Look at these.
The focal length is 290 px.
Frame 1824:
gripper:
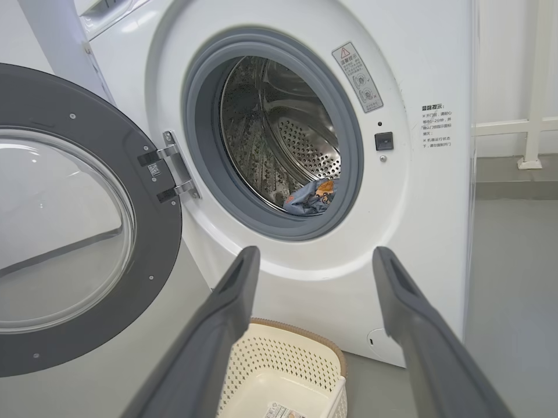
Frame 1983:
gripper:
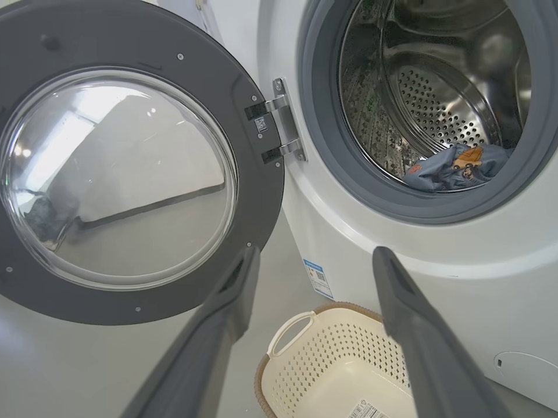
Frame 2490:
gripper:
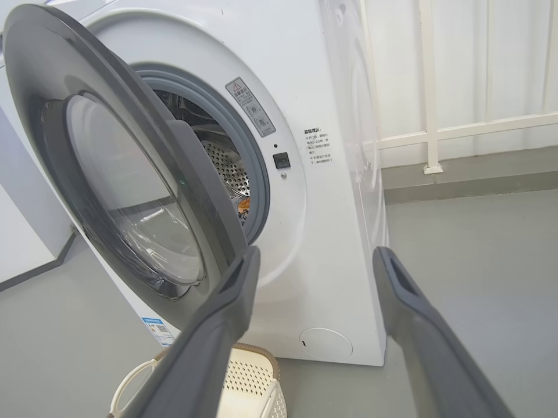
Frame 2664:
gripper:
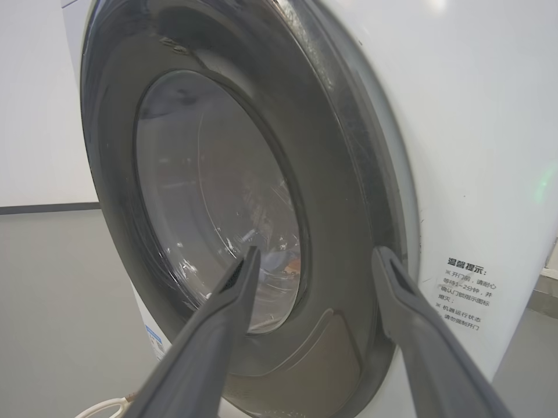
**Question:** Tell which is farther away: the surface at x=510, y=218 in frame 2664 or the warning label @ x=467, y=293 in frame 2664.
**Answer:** the warning label @ x=467, y=293 in frame 2664

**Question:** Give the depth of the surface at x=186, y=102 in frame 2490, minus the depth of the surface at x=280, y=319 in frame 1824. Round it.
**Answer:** -20 cm

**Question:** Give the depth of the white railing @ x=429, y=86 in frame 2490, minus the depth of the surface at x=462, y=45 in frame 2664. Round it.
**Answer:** 80 cm

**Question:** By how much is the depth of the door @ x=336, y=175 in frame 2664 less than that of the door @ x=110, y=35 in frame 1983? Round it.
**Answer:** 19 cm

